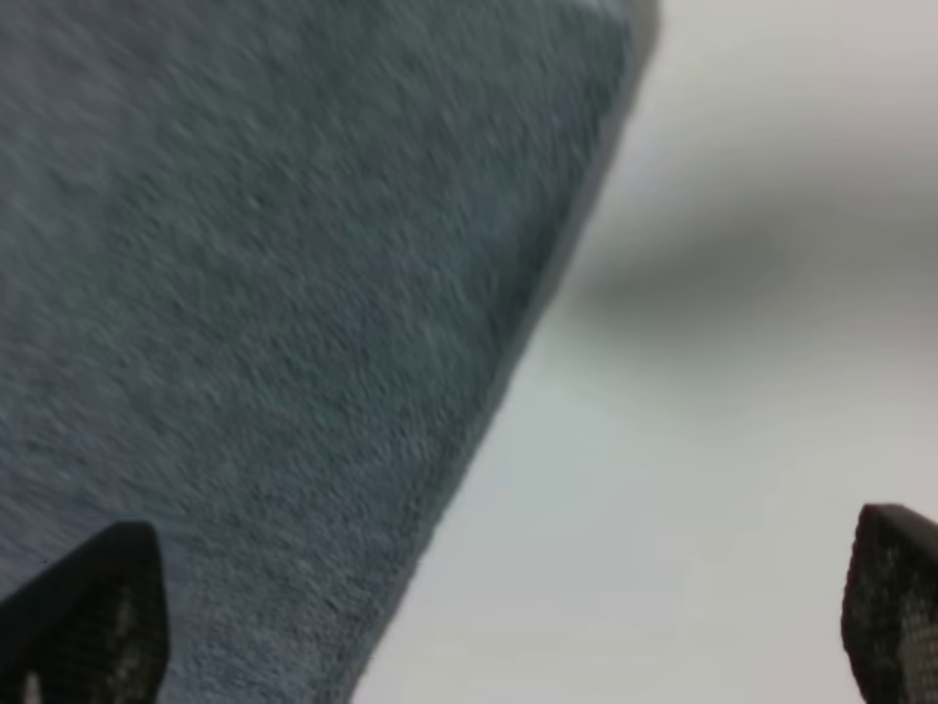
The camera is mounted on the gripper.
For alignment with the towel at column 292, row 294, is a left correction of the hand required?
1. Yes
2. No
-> 1. Yes
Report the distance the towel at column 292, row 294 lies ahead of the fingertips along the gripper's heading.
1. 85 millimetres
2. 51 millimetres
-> 1. 85 millimetres
